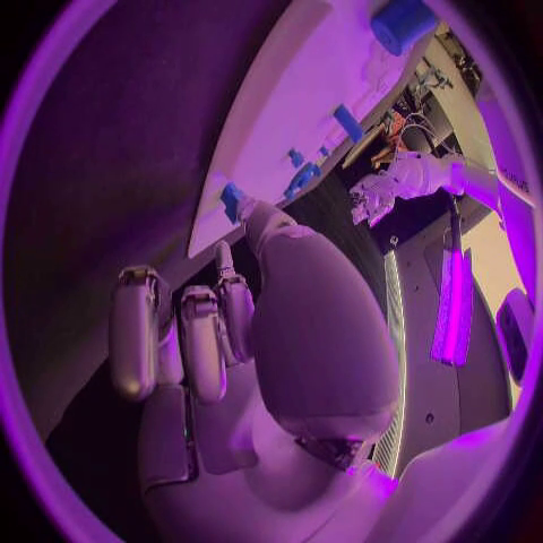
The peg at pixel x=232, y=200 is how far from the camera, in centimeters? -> 12.4cm, roughly.
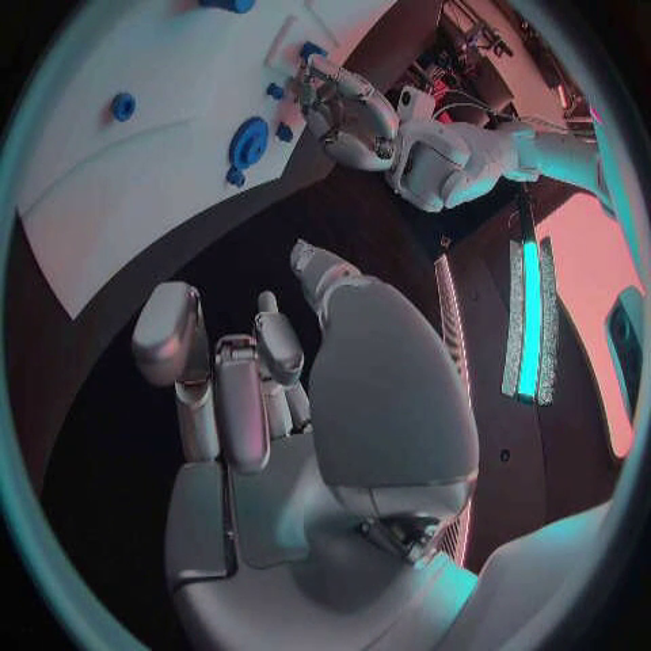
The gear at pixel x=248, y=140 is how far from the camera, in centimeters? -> 16.7cm, roughly.
